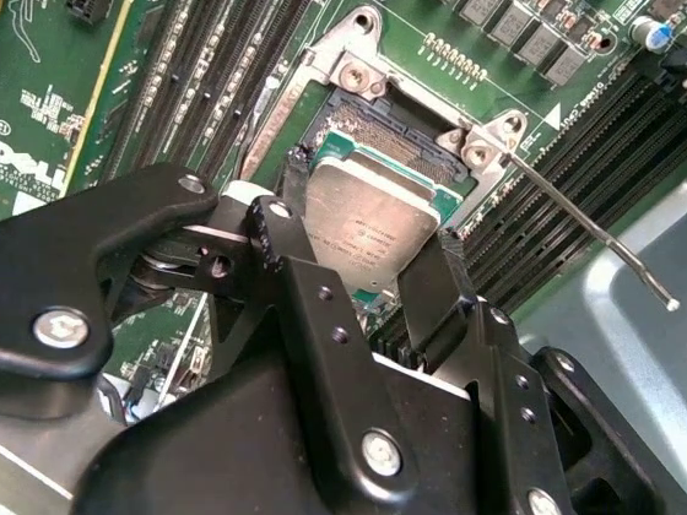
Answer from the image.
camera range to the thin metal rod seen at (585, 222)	11.9 cm
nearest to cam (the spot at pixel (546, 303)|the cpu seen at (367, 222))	the cpu seen at (367, 222)
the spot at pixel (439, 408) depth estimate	8.7 cm
